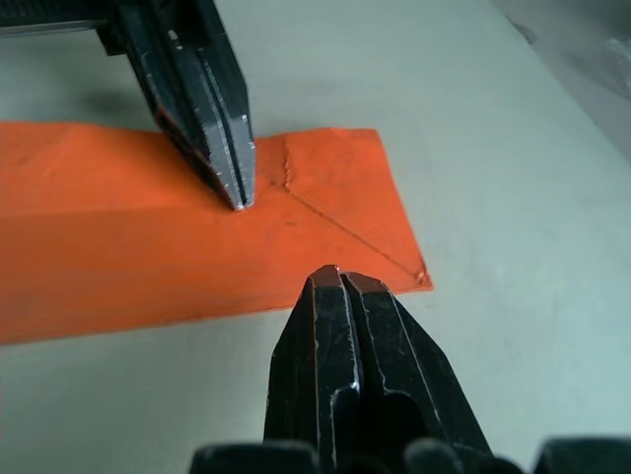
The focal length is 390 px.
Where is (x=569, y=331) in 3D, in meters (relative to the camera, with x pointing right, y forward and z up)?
(0.095, 0.144, -0.036)

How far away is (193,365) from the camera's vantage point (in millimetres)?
107

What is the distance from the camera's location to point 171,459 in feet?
0.308

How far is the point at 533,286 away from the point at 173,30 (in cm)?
16.1

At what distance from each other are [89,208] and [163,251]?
29 millimetres

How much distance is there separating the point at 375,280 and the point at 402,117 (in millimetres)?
132

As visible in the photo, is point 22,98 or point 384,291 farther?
point 22,98

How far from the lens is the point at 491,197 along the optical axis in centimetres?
17.6

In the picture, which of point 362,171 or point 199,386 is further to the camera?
point 362,171

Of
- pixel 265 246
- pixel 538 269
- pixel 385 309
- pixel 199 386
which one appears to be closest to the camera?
pixel 385 309

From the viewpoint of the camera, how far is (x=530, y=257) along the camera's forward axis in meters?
0.161

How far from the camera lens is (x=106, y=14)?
0.125 meters

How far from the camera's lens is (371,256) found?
139 millimetres

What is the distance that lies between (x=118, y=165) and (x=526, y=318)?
158 mm

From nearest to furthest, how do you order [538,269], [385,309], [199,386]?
[385,309] → [199,386] → [538,269]

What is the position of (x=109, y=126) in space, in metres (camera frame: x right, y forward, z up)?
(-0.078, 0.146, 0.041)

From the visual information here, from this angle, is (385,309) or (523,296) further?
(523,296)

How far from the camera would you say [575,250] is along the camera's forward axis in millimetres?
171

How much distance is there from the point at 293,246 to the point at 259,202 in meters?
0.022

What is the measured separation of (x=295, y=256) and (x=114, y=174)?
68mm

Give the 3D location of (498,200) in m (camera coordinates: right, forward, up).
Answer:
(0.084, 0.176, 0.015)

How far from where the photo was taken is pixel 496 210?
0.565 feet

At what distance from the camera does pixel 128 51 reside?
0.123 metres
